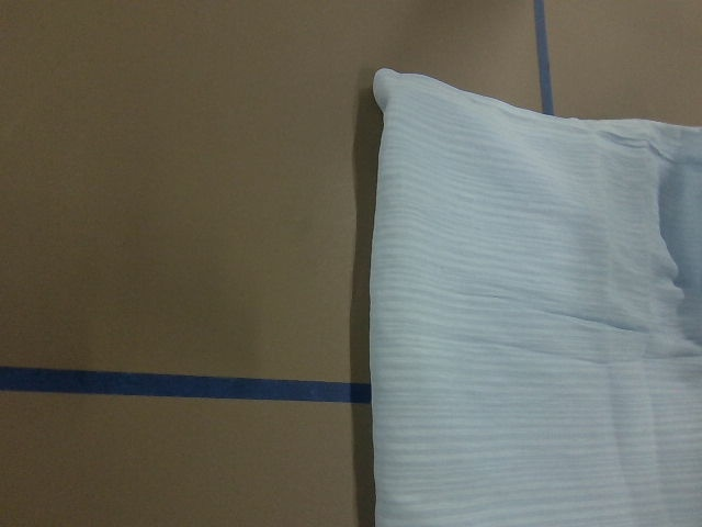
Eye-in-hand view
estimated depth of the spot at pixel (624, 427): 313 mm
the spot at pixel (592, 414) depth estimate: 307 mm
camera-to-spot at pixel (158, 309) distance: 241 mm
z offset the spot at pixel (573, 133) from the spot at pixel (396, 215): 73 mm
